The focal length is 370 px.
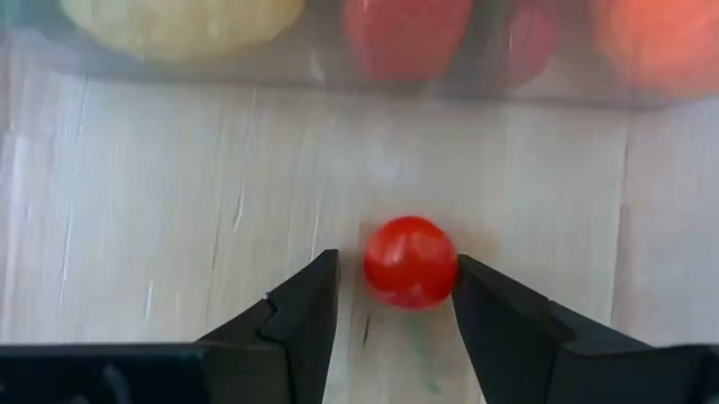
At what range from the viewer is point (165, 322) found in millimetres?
101

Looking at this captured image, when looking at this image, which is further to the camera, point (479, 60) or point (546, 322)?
point (479, 60)

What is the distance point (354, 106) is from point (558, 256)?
7.9 cm

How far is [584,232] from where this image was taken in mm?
116

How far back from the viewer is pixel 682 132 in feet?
0.389

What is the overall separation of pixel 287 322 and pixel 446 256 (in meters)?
0.046

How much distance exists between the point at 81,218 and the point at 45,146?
21 millimetres

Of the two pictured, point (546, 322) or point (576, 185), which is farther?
point (576, 185)

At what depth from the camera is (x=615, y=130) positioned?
4.56 inches

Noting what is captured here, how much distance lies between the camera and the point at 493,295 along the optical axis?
7.9 centimetres

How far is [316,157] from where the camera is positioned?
0.340ft

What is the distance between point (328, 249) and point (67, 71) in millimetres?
86

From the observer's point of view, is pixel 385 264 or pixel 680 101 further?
pixel 680 101

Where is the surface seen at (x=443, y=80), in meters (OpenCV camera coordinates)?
(0.024, -0.037, 0.107)

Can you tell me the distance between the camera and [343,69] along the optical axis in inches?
4.02

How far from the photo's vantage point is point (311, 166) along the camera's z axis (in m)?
0.104

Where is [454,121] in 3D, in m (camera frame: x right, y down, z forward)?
(0.027, -0.025, 0.109)

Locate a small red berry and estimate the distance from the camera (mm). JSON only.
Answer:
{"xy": [410, 260], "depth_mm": 92}
